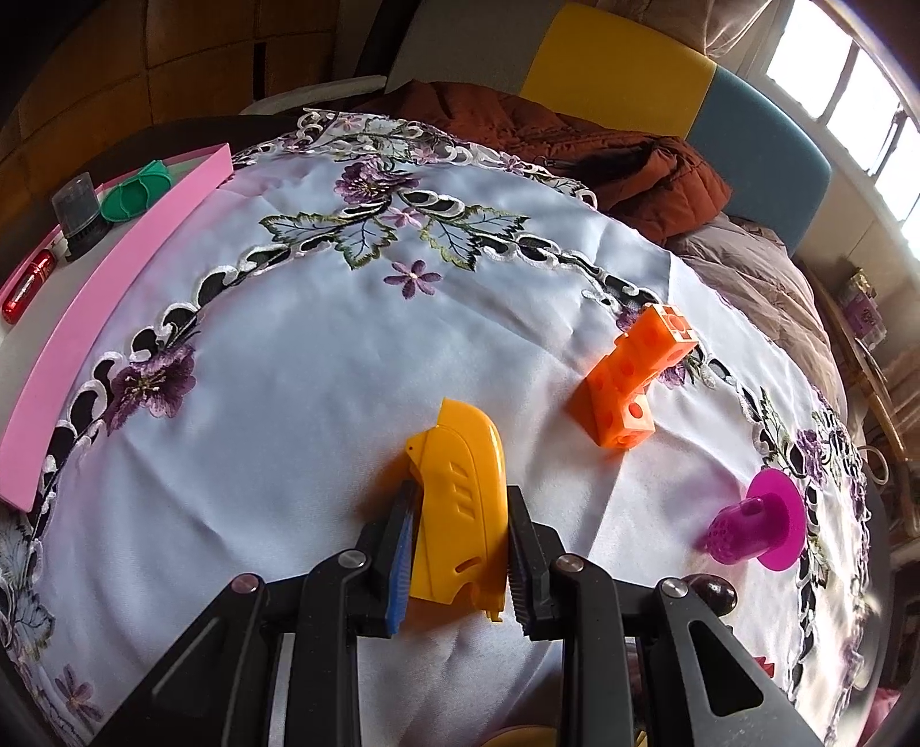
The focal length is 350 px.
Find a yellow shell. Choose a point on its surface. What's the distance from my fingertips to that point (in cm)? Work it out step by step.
Where the fingertips would meet: at (460, 499), depth ≈ 12.9 cm
Yellow shell: at (460, 512), depth ≈ 10.1 cm
Forward = object depth − fingertip depth = 10.1 − 12.9 = -2.8 cm
Right of the fingertips ≈ 0.0 cm
Down from the fingertips ≈ -0.4 cm
Straight-line distance = √(forward² + right² + down²) = √((-2.8)² + 0.0² + (-0.4)²) = 2.8 cm
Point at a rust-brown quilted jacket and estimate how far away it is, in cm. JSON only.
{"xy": [604, 156], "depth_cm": 42.1}
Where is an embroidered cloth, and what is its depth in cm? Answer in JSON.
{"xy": [288, 374], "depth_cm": 13.1}
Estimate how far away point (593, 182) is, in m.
0.416
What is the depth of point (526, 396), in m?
0.153
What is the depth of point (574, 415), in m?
0.155
